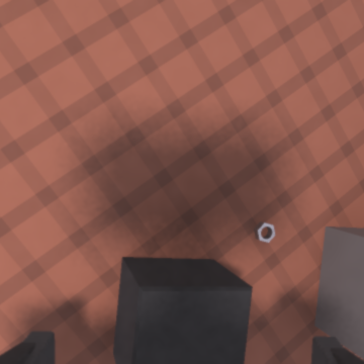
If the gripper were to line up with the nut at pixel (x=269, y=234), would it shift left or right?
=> right
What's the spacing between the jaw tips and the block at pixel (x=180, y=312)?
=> around 2.2 cm
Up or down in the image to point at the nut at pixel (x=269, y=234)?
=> up
